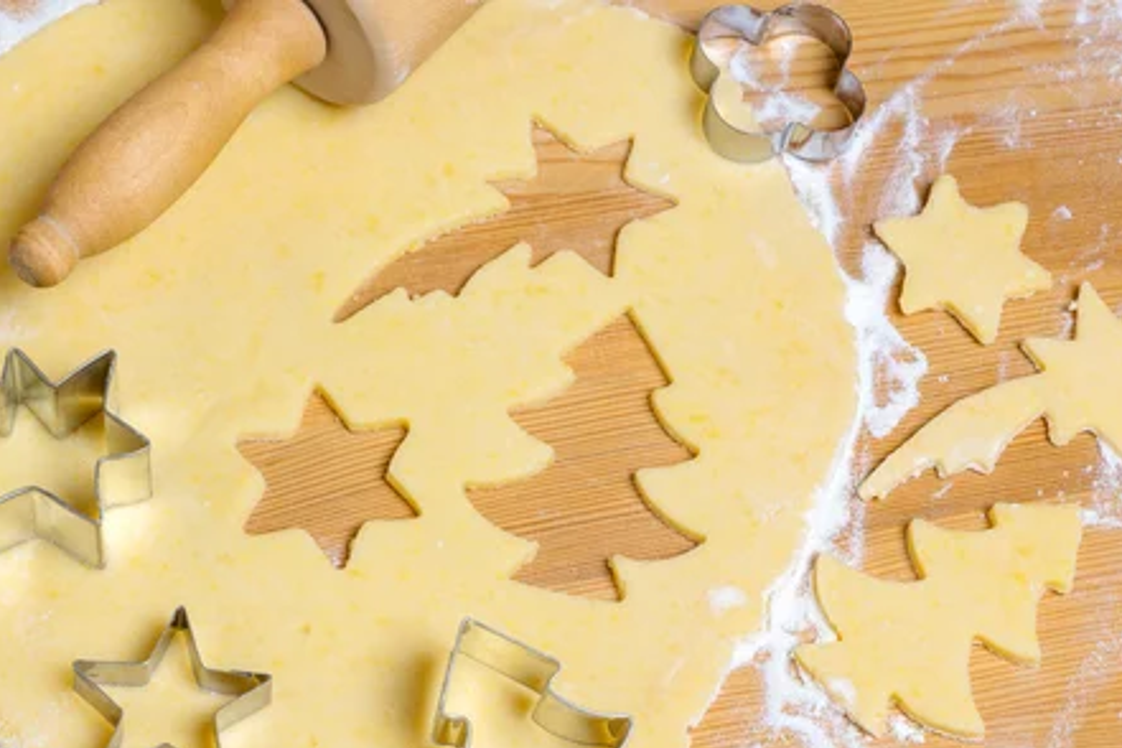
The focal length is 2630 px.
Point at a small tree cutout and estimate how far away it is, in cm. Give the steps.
Position in the image: (940, 616)
Edge pixels: (828, 690), (1080, 522)
Size in the image = √((1080 − 828)² + (690 − 522)²) = 303 px
Actual size ≈ 6.8 cm
Distance from the camera = focal length × actual size ÷ size in the image = 2630 × 6.8 ÷ 303 = 59.0 cm
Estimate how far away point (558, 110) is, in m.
0.644
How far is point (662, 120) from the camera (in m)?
0.647
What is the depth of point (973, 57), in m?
0.675
